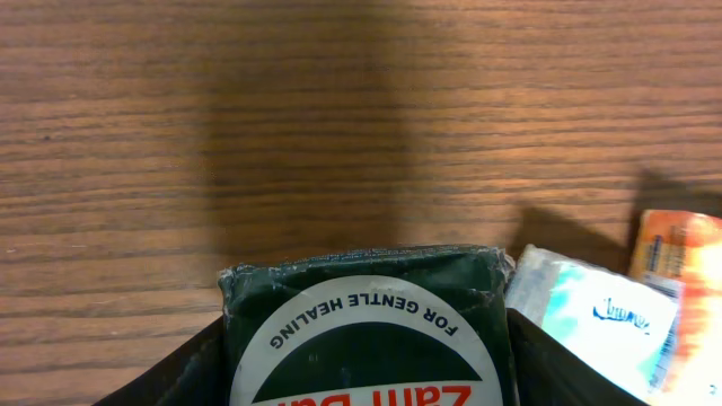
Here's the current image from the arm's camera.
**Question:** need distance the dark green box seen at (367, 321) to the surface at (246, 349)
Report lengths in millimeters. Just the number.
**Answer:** 24

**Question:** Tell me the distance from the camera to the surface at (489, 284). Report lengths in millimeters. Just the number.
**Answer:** 76

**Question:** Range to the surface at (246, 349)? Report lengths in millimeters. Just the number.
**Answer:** 72

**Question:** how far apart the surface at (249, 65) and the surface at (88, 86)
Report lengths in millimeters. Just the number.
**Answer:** 58

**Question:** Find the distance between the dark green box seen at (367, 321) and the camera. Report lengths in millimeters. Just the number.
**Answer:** 71

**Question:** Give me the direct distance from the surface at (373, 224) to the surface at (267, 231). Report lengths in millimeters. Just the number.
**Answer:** 41

